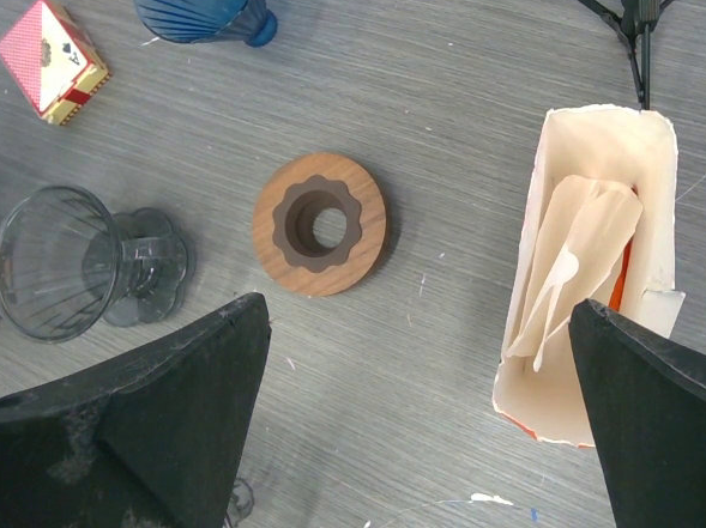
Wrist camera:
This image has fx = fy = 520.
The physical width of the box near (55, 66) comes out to 95 millimeters.
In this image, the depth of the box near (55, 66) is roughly 430 millimeters.
